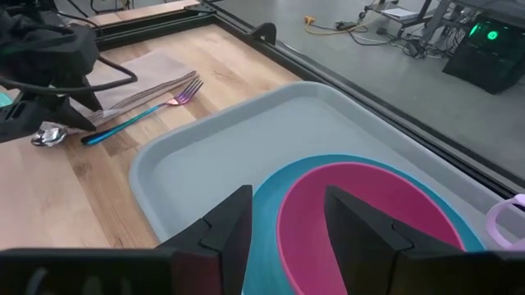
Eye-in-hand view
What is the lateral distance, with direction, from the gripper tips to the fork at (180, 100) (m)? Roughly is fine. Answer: Something like 0.15 meters to the left.
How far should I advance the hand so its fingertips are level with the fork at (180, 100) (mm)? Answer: Close to 351 millimeters.
